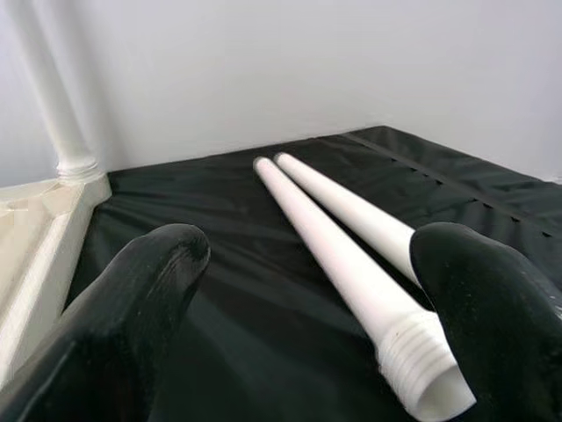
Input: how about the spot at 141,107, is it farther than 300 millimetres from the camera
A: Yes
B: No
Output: A
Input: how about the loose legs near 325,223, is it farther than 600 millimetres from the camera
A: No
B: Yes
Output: A
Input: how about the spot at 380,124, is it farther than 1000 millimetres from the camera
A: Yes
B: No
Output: B
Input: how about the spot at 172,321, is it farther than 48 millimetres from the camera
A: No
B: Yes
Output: B
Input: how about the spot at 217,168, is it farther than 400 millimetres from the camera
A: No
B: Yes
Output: B
